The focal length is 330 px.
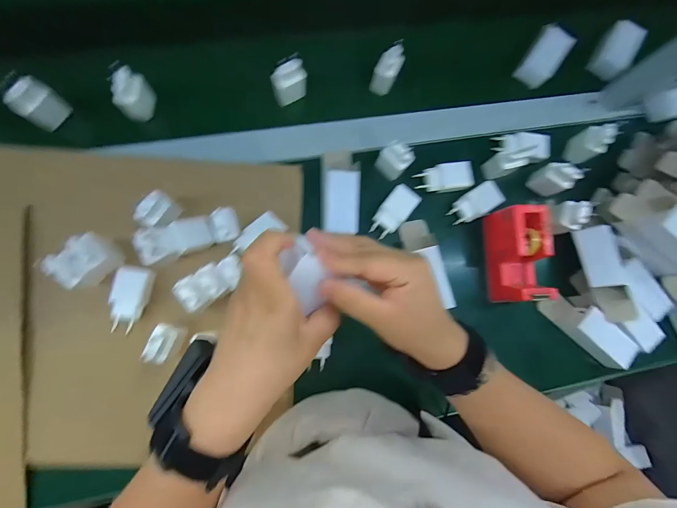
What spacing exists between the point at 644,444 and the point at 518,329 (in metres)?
0.586

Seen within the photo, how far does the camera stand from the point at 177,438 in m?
0.204

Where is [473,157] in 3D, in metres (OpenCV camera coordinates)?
(0.212, -0.151, 0.508)

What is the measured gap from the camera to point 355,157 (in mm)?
493

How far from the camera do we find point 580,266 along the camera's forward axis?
47.6 centimetres

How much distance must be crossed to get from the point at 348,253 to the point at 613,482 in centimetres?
26.3

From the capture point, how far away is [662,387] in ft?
2.234

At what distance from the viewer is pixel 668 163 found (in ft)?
1.516

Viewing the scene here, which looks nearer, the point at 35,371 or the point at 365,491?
the point at 365,491

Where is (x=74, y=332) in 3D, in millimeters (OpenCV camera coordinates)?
(-366, 108, 451)

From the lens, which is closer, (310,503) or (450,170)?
(310,503)

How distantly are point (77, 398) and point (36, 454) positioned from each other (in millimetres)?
69

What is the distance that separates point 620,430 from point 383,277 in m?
0.895

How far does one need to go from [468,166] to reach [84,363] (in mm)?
621

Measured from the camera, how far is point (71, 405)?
0.441m

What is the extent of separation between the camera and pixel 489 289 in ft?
1.619

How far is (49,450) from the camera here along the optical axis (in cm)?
41.6

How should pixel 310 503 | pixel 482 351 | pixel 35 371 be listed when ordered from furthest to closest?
pixel 35 371, pixel 482 351, pixel 310 503

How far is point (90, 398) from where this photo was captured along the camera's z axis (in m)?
0.464

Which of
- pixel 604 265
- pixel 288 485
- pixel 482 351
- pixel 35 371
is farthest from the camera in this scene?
pixel 604 265

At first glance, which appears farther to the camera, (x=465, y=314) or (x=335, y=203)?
(x=465, y=314)

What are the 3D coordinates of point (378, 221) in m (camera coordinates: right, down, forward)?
(0.058, -0.047, 0.472)

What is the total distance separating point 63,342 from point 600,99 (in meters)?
0.909
